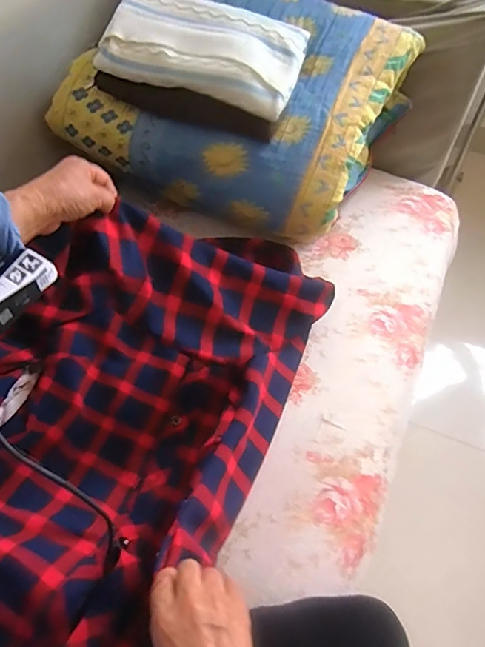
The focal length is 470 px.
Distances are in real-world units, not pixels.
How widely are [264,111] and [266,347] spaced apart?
357mm

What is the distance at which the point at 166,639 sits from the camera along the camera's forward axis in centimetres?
34.3

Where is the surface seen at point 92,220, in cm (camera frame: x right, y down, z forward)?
(-16.5, -11.4, 51.7)

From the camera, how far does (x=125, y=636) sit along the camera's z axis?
1.520ft

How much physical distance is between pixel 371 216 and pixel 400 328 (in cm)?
26.7

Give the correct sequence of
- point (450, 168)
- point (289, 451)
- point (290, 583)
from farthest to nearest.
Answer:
point (450, 168) > point (289, 451) > point (290, 583)

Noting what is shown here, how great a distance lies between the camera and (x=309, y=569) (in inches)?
23.10

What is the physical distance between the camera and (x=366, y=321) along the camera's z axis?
77.9cm

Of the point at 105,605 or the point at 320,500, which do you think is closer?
the point at 105,605

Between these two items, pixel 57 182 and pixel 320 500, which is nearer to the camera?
pixel 57 182

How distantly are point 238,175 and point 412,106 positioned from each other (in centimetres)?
46.7

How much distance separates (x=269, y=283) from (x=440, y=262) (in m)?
0.407

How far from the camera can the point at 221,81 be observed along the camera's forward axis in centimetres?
70.2

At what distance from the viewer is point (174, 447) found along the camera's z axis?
0.651 m

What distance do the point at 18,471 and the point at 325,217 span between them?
57.5cm

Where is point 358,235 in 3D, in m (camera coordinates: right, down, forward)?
(0.220, -0.167, 0.908)

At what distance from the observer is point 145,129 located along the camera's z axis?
0.778 meters

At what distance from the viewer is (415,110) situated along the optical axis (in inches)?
39.14

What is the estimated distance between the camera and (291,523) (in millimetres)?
603

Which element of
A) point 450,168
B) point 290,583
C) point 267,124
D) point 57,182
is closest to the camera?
point 57,182

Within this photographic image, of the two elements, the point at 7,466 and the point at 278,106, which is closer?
the point at 7,466

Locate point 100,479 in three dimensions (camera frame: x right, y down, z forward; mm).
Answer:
(-187, 205, 620)

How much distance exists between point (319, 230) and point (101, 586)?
578 mm
